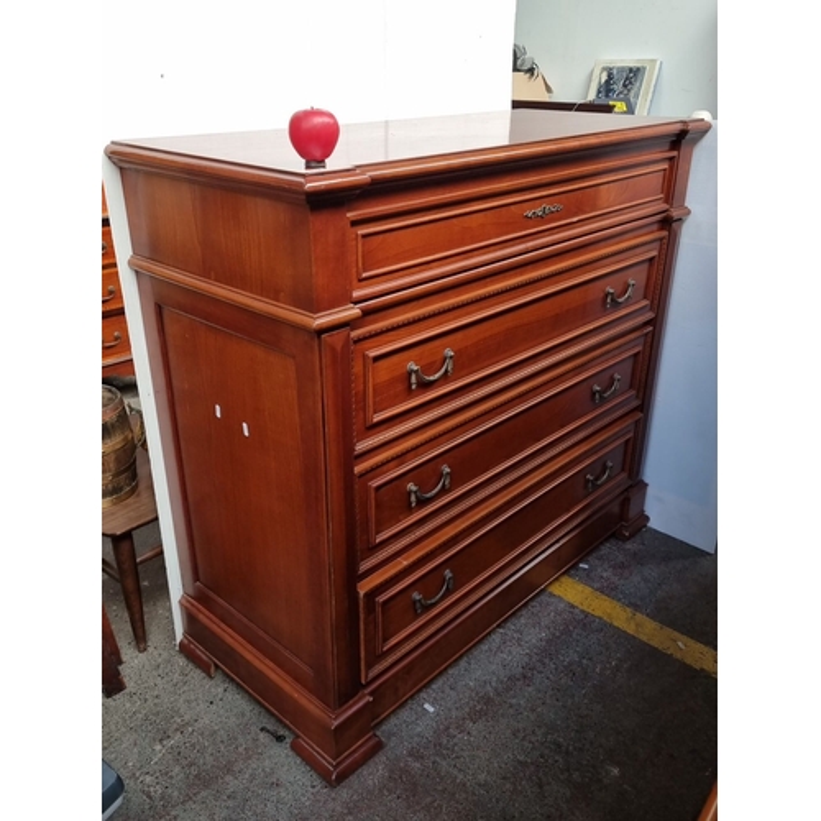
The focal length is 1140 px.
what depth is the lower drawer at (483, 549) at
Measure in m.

2.52 m from the camera.

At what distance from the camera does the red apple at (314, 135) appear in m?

Roughly 1.85 m.

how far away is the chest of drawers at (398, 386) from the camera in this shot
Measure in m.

Somewhere near 2.15 m.

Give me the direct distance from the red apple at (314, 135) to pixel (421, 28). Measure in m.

That's roughly 0.94 m.

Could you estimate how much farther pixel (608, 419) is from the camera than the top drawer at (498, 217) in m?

Estimated 0.62 m.

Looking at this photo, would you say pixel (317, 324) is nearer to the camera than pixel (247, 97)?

Yes.

